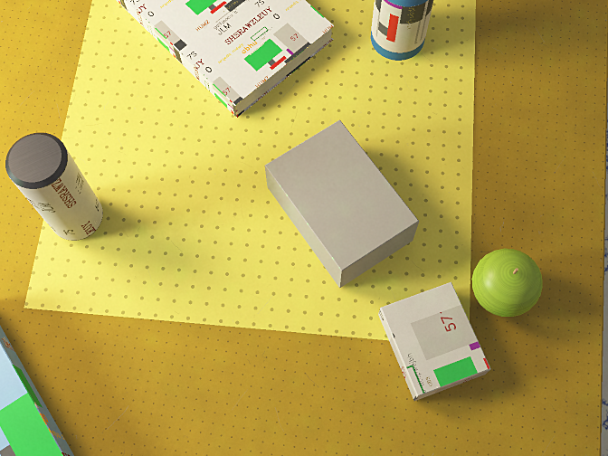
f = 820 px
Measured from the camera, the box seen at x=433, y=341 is 74 cm away.
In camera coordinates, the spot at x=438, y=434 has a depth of 73 cm.
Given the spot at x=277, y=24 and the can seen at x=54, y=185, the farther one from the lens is the spot at x=277, y=24.
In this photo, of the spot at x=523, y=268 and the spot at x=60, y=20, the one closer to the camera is the spot at x=523, y=268.
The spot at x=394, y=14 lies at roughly 80 cm from the camera.
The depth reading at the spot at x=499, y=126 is 85 cm.
